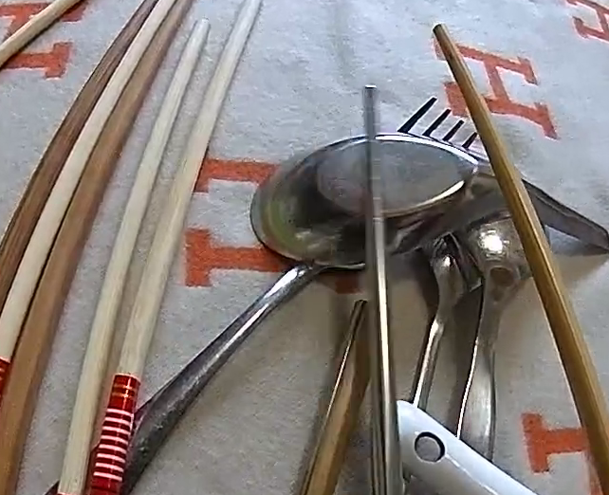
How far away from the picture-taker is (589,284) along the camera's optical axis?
174mm

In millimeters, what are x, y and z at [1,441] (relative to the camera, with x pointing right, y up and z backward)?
(-69, -39, -112)

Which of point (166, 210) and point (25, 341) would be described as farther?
point (166, 210)

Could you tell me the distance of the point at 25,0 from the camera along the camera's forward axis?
0.602 ft

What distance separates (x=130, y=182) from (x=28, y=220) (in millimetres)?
30

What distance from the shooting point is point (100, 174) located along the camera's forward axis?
0.150m

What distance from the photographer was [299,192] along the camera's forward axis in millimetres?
154

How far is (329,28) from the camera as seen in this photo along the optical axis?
8.01 inches

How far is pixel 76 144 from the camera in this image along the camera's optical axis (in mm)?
153

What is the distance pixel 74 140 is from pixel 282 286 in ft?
0.239

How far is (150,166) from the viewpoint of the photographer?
15.6 centimetres

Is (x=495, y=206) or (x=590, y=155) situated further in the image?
(x=590, y=155)

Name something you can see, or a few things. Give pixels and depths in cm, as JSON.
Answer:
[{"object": "metal chopstick", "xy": [377, 265], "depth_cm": 13.8}]

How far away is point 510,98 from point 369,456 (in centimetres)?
14.7

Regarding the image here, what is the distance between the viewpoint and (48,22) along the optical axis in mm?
176

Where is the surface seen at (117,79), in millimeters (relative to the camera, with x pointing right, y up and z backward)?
(-57, 53, -168)

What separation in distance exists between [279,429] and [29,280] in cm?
7.1

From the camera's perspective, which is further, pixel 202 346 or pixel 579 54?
pixel 579 54
